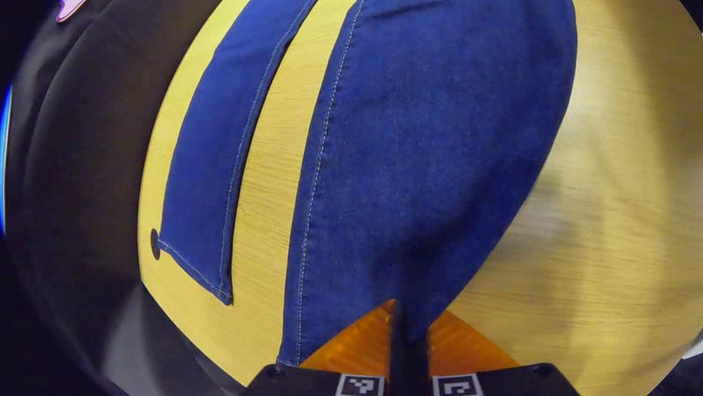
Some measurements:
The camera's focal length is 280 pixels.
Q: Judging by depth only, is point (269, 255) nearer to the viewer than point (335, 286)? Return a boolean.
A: false
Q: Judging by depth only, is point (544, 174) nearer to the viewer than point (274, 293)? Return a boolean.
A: true
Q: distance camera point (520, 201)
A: about 108 millimeters
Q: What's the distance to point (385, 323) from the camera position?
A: about 110 millimeters
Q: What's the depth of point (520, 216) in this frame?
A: about 107 millimeters
